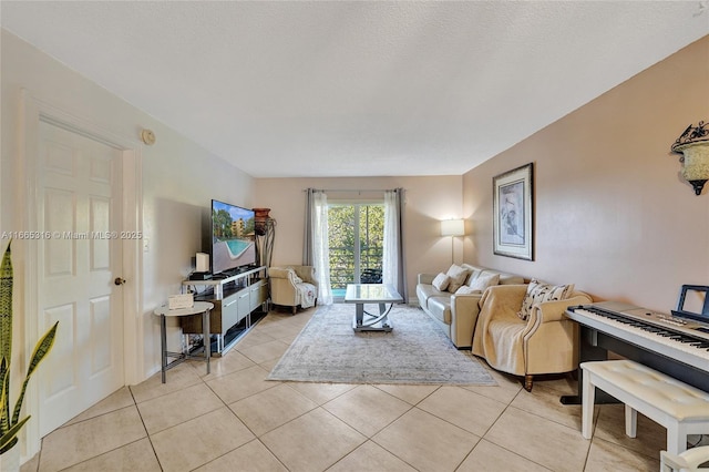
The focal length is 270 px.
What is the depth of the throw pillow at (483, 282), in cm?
328.3
